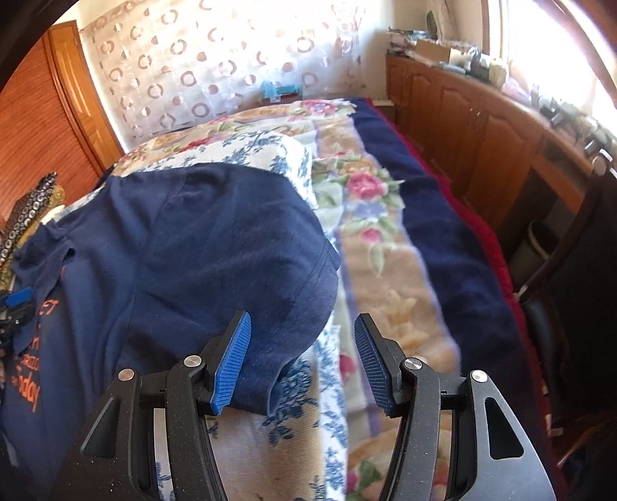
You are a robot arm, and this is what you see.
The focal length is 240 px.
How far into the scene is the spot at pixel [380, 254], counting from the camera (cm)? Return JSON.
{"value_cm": 46.9}
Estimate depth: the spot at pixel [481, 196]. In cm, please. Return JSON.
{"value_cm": 90.8}
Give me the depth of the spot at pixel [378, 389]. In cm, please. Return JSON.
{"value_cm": 7.6}
